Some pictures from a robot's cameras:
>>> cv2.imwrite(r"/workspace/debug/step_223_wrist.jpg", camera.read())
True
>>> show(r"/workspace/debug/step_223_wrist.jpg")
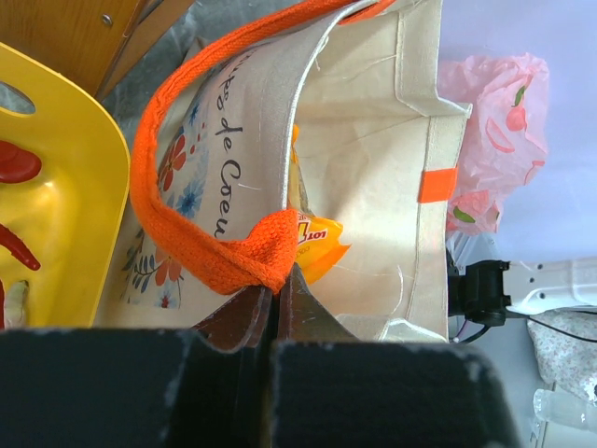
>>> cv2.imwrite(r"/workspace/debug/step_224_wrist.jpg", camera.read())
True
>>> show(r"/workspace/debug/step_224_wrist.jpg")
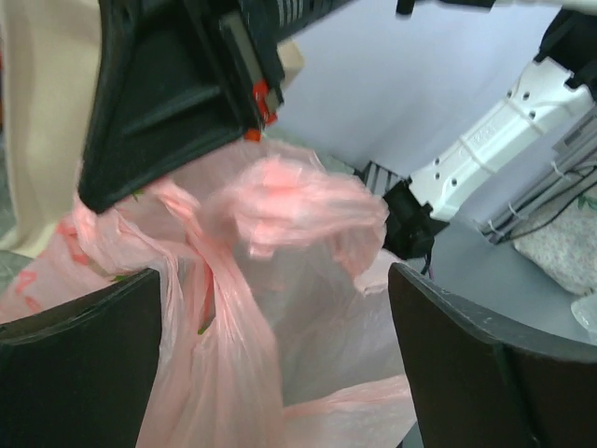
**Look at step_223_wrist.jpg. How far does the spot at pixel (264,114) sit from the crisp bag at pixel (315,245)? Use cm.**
19 cm

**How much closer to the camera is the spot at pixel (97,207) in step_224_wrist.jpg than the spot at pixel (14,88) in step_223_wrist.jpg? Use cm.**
6 cm

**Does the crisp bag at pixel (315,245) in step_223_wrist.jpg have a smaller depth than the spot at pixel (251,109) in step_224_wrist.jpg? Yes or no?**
No

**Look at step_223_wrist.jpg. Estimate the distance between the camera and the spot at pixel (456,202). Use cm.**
53 cm

